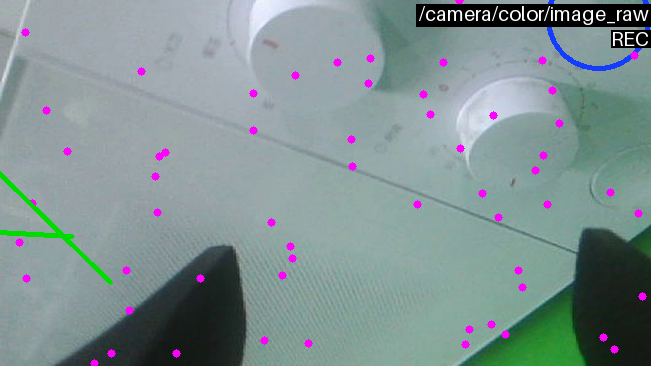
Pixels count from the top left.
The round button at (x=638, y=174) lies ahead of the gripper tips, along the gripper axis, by 98 millimeters.
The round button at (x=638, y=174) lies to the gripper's right.
